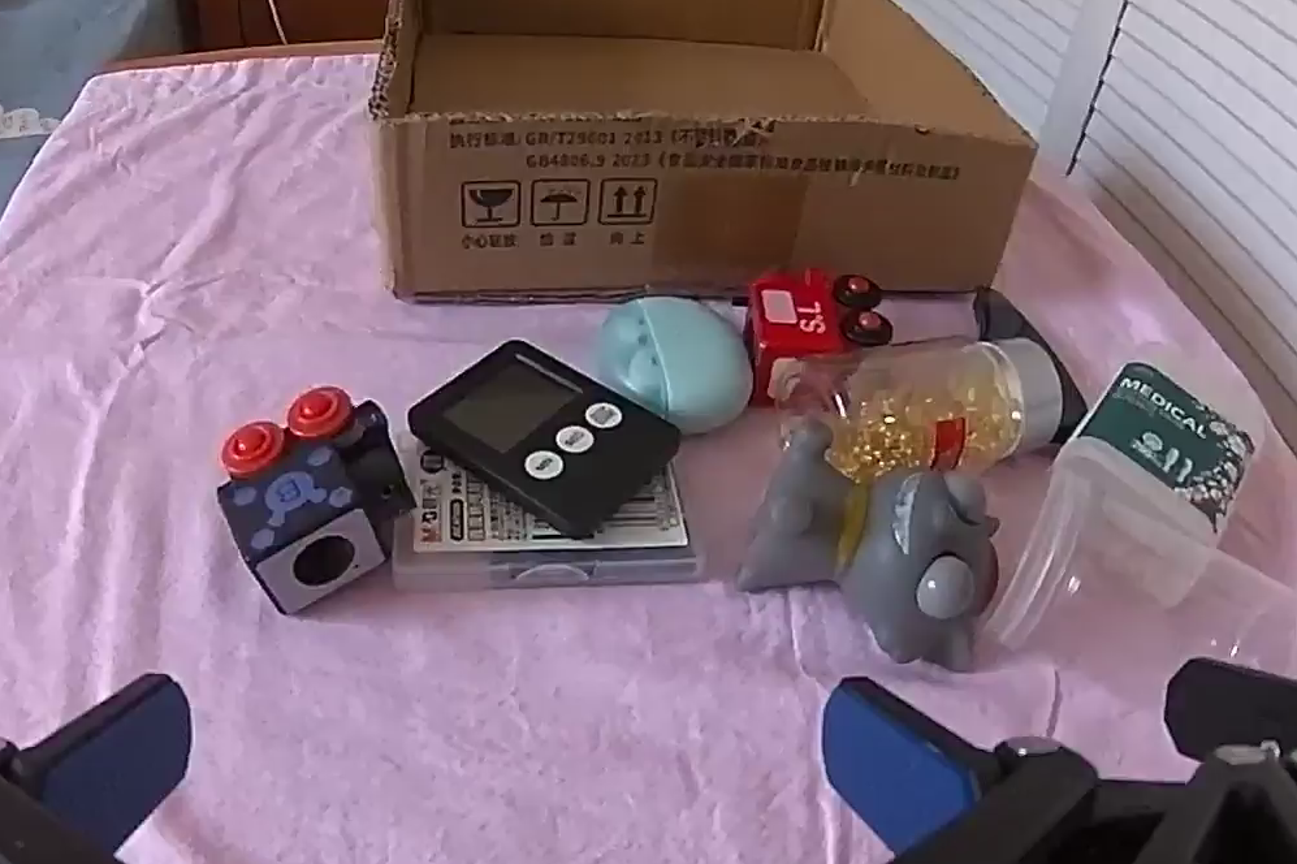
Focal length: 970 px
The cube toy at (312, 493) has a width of 49 mm.
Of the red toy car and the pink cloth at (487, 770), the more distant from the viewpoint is the red toy car.
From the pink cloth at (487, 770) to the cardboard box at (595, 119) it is 205 mm.
